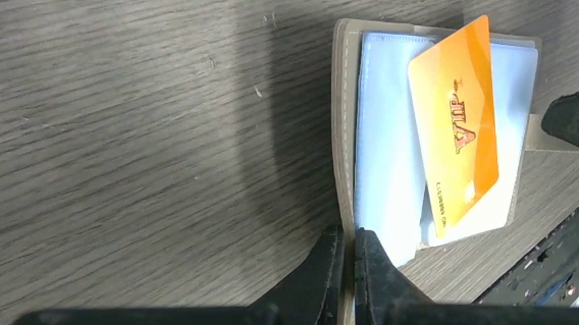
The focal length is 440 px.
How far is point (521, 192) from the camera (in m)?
0.281
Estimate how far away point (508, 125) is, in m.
0.216
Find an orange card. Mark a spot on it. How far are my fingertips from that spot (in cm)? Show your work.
Where the fingertips would meet: at (345, 238), depth ≈ 14.9 cm
Orange card: at (449, 70), depth ≈ 17.1 cm
Ahead = object depth − fingertip depth = 17.1 − 14.9 = 2.2 cm
Right of the fingertips ≈ 4.0 cm
Down from the fingertips ≈ -6.2 cm
Straight-line distance = √(ahead² + right² + down²) = √(2.2² + 4.0² + (-6.2)²) = 7.7 cm
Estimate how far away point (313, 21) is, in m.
0.145
